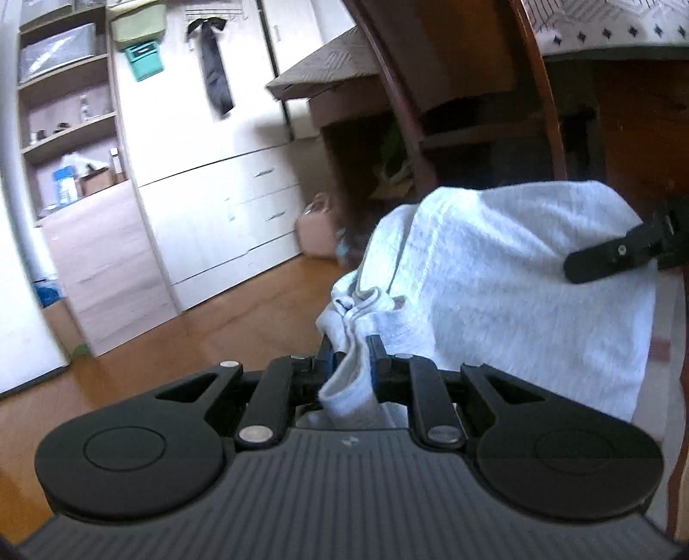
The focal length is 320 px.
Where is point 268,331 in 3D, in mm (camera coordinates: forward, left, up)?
(938, 249, -194)

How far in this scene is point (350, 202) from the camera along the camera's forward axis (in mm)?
1159

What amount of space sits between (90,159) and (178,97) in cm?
49.1

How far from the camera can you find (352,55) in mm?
681

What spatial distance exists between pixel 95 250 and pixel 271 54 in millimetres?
1229

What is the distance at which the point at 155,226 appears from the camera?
109.7cm

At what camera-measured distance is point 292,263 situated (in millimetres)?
1515

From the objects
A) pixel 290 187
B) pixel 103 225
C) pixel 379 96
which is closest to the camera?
pixel 379 96

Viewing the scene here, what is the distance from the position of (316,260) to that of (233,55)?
1.073 m

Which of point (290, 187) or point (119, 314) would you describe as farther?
point (290, 187)

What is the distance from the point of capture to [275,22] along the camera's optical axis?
1275mm

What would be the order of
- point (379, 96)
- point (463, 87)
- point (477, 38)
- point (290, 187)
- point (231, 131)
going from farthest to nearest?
point (290, 187) → point (231, 131) → point (379, 96) → point (463, 87) → point (477, 38)

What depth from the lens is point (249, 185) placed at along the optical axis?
1.360 m

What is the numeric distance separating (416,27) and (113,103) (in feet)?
3.861

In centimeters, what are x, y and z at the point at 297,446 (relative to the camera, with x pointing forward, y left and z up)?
(6.0, 1.1, -3.9)

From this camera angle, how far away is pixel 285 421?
0.067 metres

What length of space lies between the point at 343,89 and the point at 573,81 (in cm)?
65.2

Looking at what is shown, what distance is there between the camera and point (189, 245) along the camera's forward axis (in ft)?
3.967

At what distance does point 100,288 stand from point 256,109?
104.7 centimetres

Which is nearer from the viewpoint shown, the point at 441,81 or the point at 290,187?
the point at 441,81

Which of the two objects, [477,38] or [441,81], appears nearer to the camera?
[477,38]

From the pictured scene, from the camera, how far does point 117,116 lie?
0.906 meters

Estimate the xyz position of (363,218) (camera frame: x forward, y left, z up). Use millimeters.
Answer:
(1202, -51, 185)
